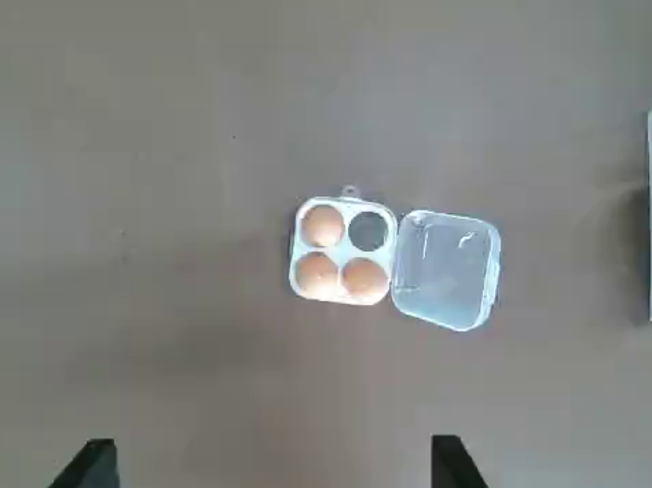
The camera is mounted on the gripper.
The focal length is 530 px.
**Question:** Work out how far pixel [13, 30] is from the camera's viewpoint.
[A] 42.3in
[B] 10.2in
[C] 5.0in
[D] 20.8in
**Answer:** [D]

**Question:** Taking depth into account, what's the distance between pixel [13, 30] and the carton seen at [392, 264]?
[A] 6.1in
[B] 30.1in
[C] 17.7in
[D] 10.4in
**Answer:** [C]

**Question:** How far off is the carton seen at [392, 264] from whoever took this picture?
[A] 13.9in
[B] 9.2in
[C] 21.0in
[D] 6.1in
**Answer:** [C]

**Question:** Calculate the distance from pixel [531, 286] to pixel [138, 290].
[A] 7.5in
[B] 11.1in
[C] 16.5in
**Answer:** [C]

